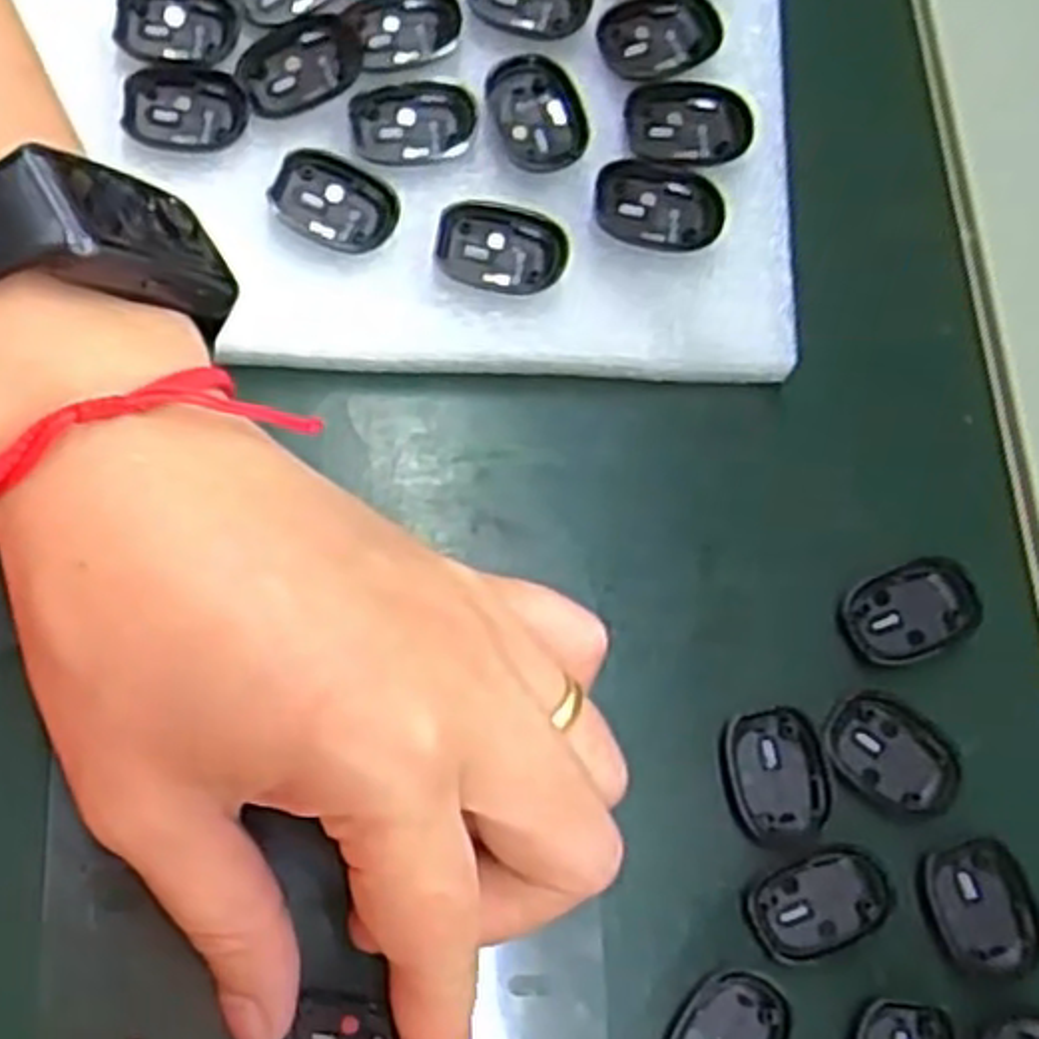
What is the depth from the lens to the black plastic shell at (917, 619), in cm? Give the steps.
Opposite edges: (844, 638), (974, 586)
Physical span parallel to the image plane ≈ 2.9 cm
Apparent span = sqrt((974 - 844)^2 + (638 - 586)^2) = 140 px
Focal length ≈ 1240 px
Depth = focal length * physical span / apparent span = 1240 * 2.9 / 140 = 25.7 cm
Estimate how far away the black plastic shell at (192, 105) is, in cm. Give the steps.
Opposite edges: (123, 109), (248, 109)
Physical span parallel to the image plane ≈ 2.8 cm
Apparent span = 248 - 123 = 125 px
Depth = focal length * physical span / apparent span = 1240 * 2.8 / 125 = 27.8 cm
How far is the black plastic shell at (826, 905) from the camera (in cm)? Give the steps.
Opposite edges: (753, 932), (884, 875)
Physical span parallel to the image plane ≈ 2.9 cm
Apparent span = sqrt((884 - 753)^2 + (932 - 875)^2) = 143 px
Depth = focal length * physical span / apparent span = 1240 * 2.9 / 143 = 25.1 cm
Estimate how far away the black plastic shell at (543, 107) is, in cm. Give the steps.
Opposite edges: (517, 56), (557, 171)
Physical span parallel to the image plane ≈ 2.7 cm
Apparent span = sqrt((557 - 517)^2 + (171 - 56)^2) = 122 px
Depth = focal length * physical span / apparent span = 1240 * 2.7 / 122 = 27.4 cm
